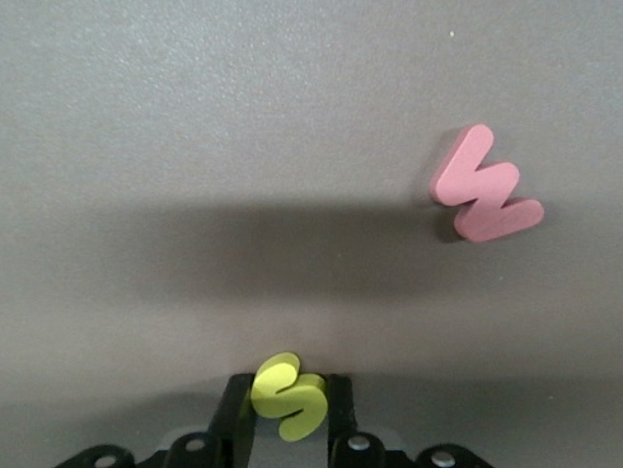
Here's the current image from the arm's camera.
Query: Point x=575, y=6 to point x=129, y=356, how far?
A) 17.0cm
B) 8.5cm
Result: A
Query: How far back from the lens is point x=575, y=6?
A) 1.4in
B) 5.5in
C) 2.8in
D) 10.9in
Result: B
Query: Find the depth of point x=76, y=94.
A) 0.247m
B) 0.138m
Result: B
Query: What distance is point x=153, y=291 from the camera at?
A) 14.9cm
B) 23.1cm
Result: A
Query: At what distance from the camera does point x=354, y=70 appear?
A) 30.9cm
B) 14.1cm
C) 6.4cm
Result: B
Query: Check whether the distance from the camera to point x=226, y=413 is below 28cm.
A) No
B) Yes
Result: B
